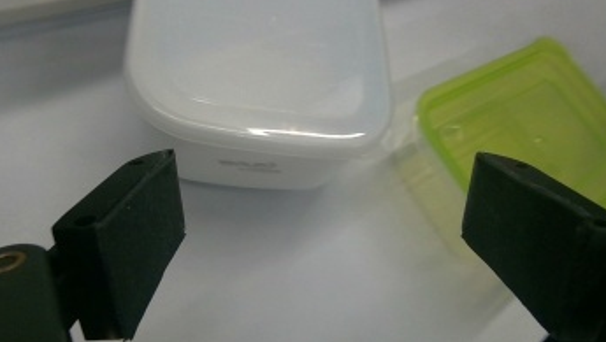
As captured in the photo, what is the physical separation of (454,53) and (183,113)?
0.789 ft

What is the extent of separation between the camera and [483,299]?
222mm

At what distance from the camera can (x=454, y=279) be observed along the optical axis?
22.1 centimetres

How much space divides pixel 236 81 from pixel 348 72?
0.051m

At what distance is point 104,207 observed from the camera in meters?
0.075

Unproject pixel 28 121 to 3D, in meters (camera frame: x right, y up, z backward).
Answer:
(-0.132, 0.024, -0.182)

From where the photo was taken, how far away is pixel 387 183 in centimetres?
23.4

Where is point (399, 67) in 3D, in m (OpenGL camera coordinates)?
(0.069, 0.074, -0.277)

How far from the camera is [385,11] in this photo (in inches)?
11.69

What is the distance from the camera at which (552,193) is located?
0.263ft

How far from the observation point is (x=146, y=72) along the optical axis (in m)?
0.141

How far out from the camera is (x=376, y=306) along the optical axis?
0.200 m

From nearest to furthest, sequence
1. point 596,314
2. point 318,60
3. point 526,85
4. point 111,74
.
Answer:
point 596,314 → point 318,60 → point 111,74 → point 526,85

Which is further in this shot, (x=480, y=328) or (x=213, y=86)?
(x=480, y=328)

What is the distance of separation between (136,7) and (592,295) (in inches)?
6.72

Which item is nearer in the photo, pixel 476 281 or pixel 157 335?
pixel 157 335

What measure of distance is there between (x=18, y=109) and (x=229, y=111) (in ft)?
0.381

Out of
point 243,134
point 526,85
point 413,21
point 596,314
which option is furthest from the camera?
point 413,21

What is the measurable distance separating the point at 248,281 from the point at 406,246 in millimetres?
94

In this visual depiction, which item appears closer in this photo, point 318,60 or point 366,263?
point 318,60

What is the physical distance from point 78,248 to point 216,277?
0.117 m

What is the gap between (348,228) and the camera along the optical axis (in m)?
0.213

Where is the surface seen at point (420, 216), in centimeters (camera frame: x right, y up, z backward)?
(7.1, -2.8, -23.1)
